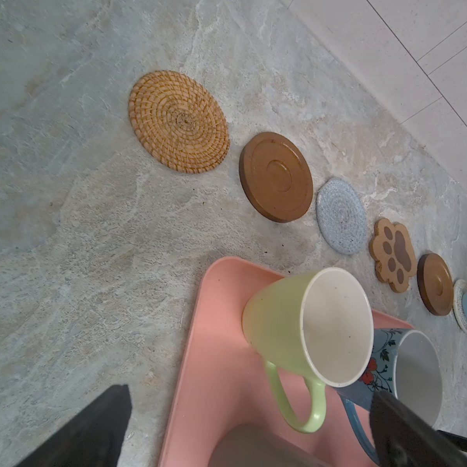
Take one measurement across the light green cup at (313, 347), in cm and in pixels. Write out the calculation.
True size ≈ 10.6 cm
Edges: (265, 370), (372, 320)
Size in the image = √((372 − 265)² + (370 − 320)²) = 118 px
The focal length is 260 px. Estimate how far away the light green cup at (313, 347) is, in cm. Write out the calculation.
Distance from the camera = focal length × true size ÷ size in the image = 260 × 10.6 ÷ 118 = 23.4 cm
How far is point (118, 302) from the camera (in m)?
0.22
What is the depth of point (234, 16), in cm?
35.8
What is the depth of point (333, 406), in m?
0.32
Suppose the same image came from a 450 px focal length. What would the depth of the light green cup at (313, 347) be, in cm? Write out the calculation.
Distance from the camera = focal length × true size ÷ size in the image = 450 × 10.6 ÷ 118 = 40.4 cm
